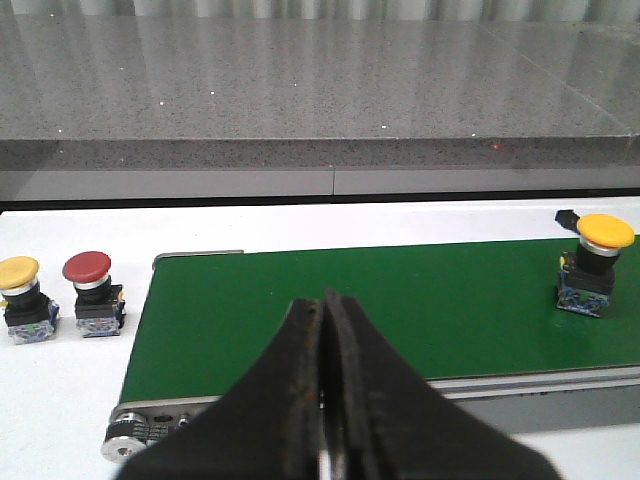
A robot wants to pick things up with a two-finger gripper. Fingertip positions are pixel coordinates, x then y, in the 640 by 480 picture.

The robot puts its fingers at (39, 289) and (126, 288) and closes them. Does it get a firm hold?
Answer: No

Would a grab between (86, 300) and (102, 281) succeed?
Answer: No

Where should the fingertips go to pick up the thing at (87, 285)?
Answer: [[57, 302], [129, 279]]

